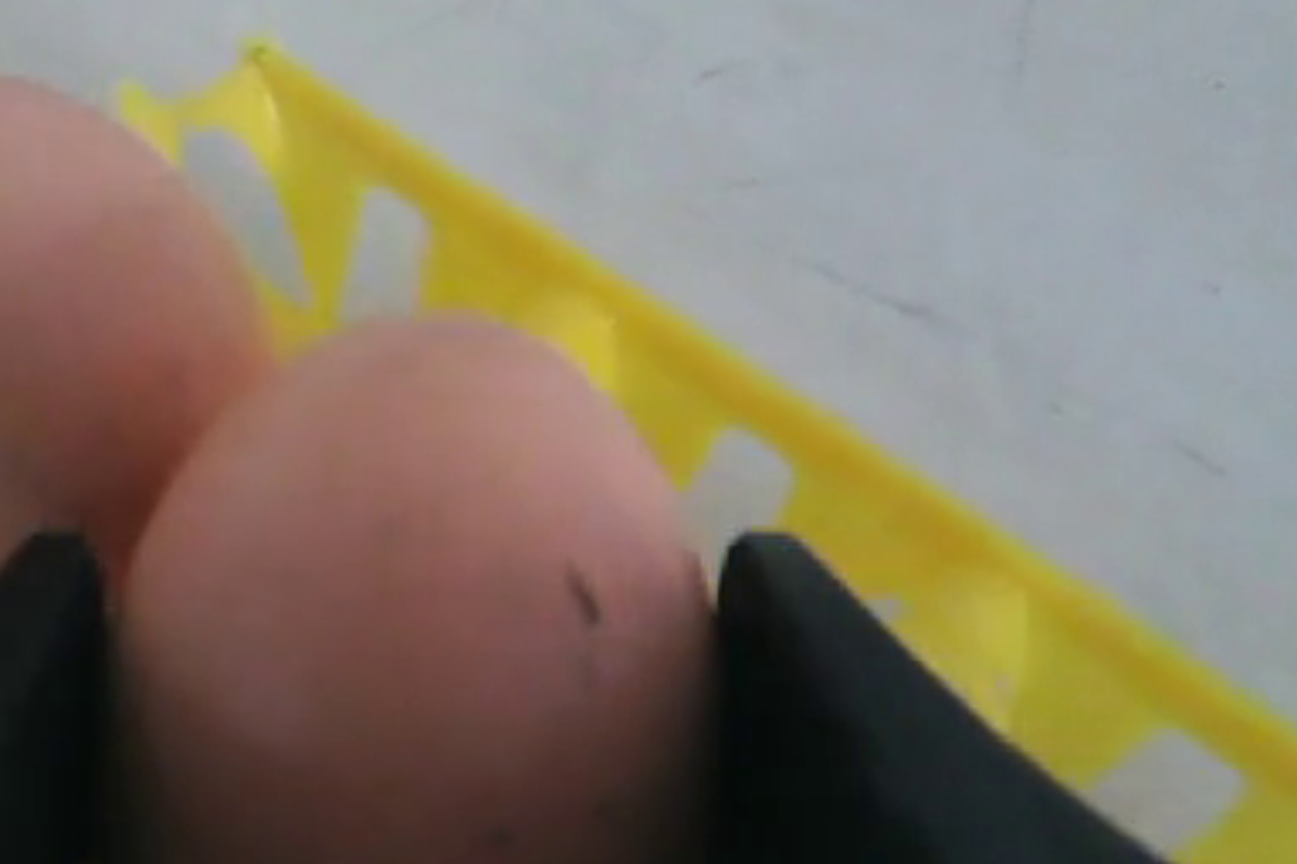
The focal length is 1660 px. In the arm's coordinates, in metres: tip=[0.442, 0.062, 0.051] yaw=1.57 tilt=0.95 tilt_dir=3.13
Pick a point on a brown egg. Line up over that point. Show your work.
Brown egg: at (404, 743)
Where the gripper would land: (414, 657)
Offset right in the picture ≈ -0.001 m
Offset up in the picture ≈ -0.013 m
Picture right, in the arm's axes = (cos(yaw), sin(yaw)) = (cos(1.57), sin(1.57)) = (0.001, 1.000)
Picture up, in the arm's axes = (-sin(yaw), cos(yaw)) = (-1.000, 0.001)
Move = offset right × picture right + offset up × picture up = -0.001 × (0.001, 1.000) + (-0.013) × (-1.000, 0.001) = (0.013, -0.001) m
Goal = tip + move = (0.442, 0.062) + (0.013, -0.001) = (0.455, 0.061) m
Distance to move = √(0.013² + (-0.001)²) = 0.013 m
Lined up before the move (within 0.02 m)? 0.013 < 0.02, so yes
